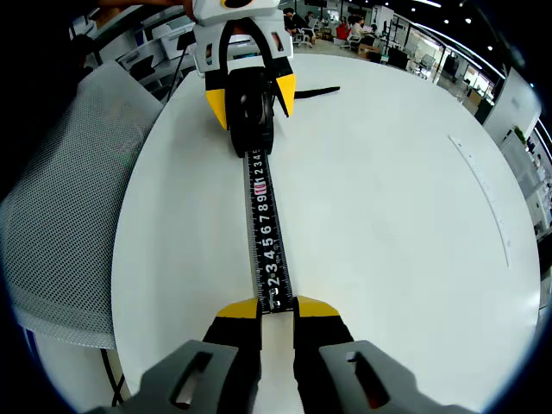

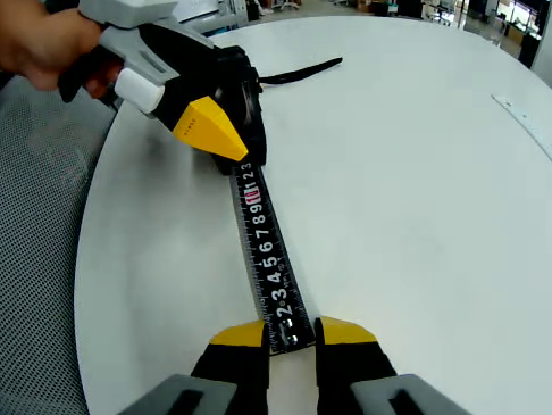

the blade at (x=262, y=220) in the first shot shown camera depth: 0.15 meters
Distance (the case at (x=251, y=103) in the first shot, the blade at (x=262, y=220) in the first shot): 0.11 meters
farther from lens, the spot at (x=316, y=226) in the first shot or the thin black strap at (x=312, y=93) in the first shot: The thin black strap at (x=312, y=93) in the first shot
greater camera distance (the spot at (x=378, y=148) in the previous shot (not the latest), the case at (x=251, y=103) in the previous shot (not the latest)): The spot at (x=378, y=148) in the previous shot (not the latest)
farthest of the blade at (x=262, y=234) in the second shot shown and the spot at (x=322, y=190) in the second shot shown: The spot at (x=322, y=190) in the second shot shown
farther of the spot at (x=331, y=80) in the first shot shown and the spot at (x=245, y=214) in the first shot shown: The spot at (x=331, y=80) in the first shot shown
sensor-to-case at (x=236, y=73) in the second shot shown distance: 0.14 meters
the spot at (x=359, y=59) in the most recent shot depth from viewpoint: 0.29 meters
